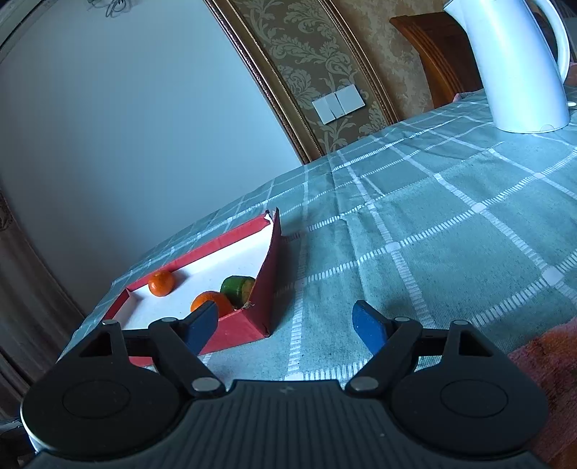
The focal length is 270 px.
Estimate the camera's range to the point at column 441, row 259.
Approximately 0.177m.
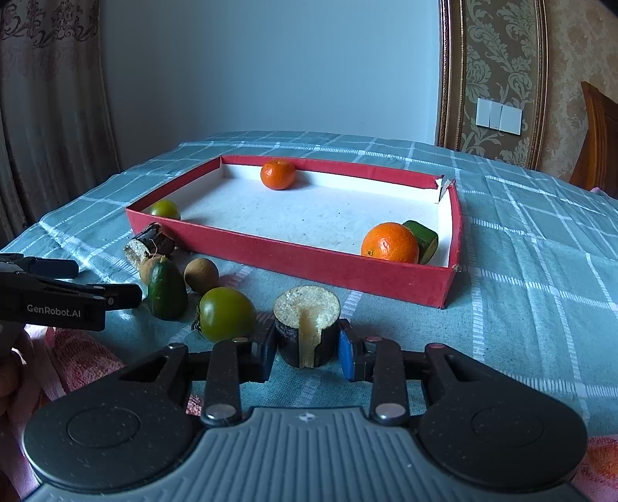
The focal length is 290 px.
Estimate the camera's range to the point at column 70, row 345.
Approximately 0.136m.
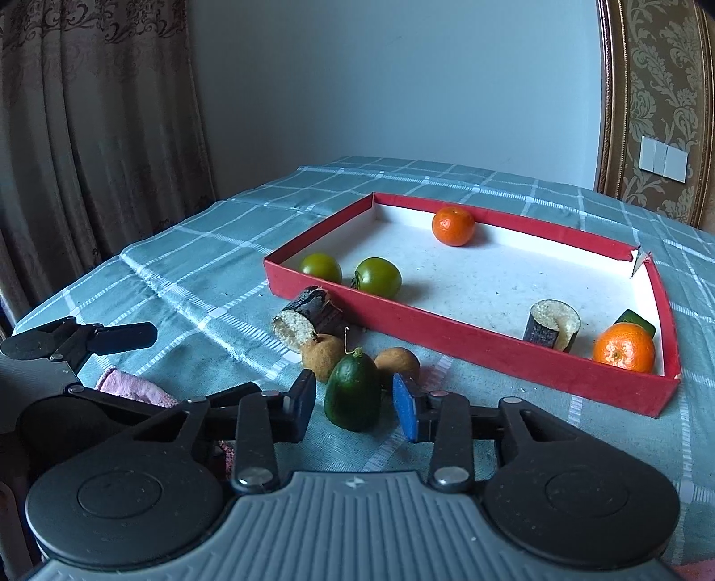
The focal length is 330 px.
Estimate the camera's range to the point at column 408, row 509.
Approximately 0.048m.
